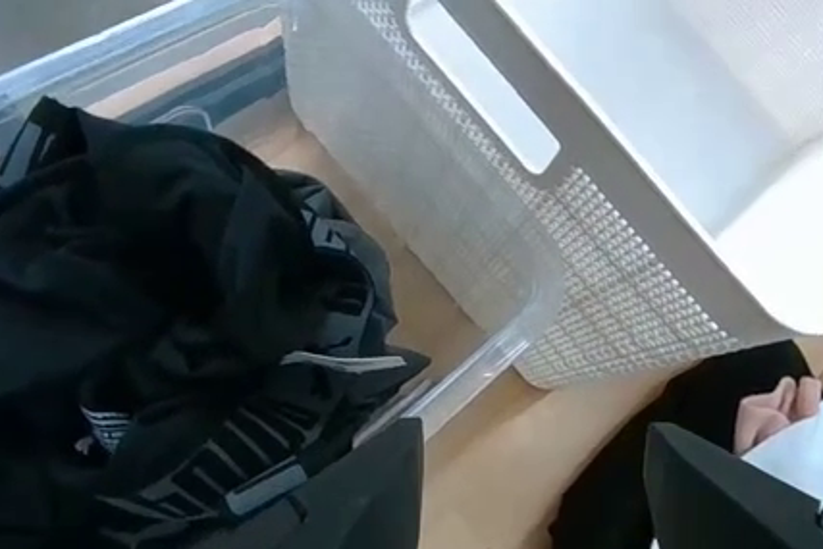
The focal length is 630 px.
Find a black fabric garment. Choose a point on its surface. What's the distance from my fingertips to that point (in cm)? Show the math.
Where the fingertips would meet: pixel (540, 461), depth ≈ 11.0 cm
Black fabric garment: pixel (116, 291), depth ≈ 19.9 cm
Ahead = object depth − fingertip depth = 19.9 − 11.0 = 8.9 cm
Right of the fingertips ≈ -12.8 cm
Down from the fingertips ≈ -3.8 cm
Total distance = √(ahead² + right² + down²) = √(8.9² + (-12.8)² + (-3.8)²) = 16.0 cm
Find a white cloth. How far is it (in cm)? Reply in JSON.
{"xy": [814, 455], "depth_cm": 37.1}
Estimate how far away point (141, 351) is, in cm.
20.1
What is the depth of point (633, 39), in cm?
49.9
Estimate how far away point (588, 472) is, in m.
0.394
